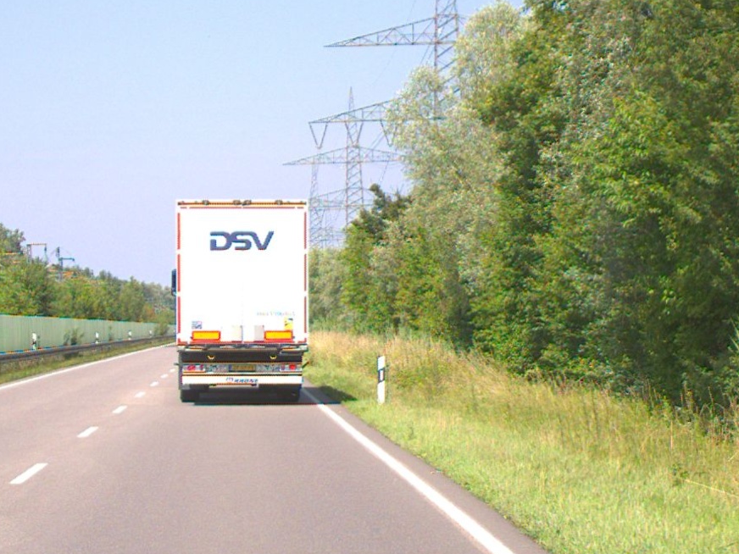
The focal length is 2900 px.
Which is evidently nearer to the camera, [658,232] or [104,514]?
[104,514]

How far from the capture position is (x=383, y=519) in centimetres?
2186

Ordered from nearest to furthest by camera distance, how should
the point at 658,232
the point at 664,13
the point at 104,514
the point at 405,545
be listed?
the point at 405,545 < the point at 104,514 < the point at 664,13 < the point at 658,232

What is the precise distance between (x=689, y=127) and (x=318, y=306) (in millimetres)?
13478

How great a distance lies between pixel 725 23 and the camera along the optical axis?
44355 millimetres

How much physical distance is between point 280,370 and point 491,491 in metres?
30.1

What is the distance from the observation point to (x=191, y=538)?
19909 mm

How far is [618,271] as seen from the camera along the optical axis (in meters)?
51.1

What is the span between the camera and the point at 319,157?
5511 centimetres

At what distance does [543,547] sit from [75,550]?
3.10 meters

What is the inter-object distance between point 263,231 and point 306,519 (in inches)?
1319

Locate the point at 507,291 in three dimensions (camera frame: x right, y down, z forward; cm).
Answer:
(375, 40, 7941)

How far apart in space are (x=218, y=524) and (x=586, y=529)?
3148 millimetres

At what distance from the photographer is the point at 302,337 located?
55.3 meters

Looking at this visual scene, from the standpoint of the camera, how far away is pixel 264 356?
5543 cm

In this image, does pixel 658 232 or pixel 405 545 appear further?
pixel 658 232

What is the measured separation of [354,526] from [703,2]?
18670mm

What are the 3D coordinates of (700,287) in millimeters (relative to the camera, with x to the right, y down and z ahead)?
(4980, 165, 43989)

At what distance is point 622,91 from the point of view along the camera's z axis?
153ft

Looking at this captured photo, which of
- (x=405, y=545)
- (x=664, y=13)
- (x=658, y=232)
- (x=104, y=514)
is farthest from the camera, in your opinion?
(x=658, y=232)

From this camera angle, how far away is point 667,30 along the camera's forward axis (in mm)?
40546

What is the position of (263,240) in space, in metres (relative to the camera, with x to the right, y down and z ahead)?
(-2.00, -0.68, 55.22)
